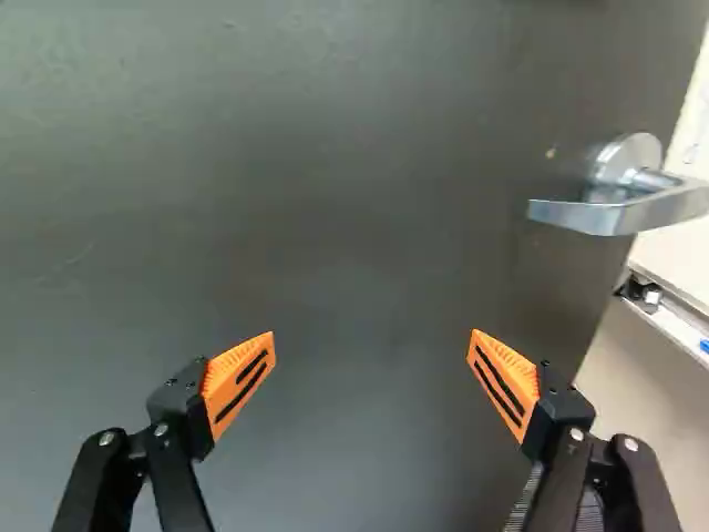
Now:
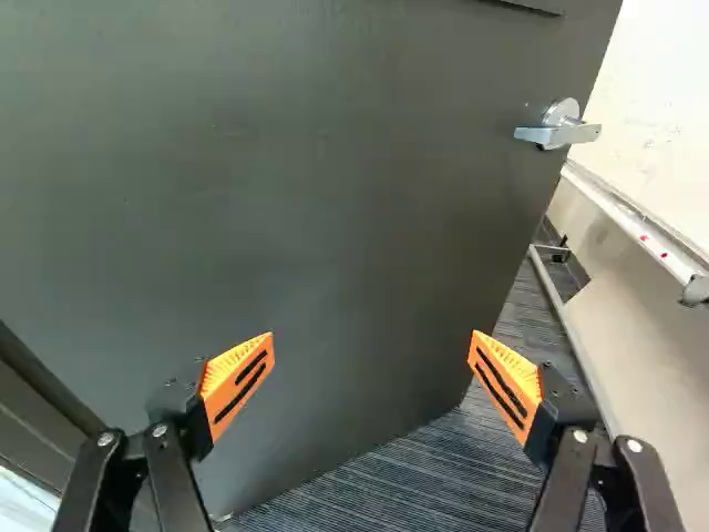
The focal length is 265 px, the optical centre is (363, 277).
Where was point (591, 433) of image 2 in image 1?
on the gripper
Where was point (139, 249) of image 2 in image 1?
out of view
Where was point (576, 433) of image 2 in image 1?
on the gripper
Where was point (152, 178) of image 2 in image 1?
out of view
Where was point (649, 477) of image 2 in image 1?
on the gripper
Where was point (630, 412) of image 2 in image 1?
hidden
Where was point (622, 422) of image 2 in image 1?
hidden
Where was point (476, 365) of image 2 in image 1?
on the gripper
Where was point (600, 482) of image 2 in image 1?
on the gripper
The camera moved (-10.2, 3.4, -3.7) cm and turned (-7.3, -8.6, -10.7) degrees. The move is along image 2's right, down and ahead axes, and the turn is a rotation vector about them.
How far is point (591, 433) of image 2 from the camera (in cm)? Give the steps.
Same point in image 1: it moves with the camera, so can't triangulate
Estimated depth ≈ 10.6 cm
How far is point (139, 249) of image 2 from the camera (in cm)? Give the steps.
Same point in image 1: out of view, so can't triangulate
Estimated depth ≈ 31.1 cm
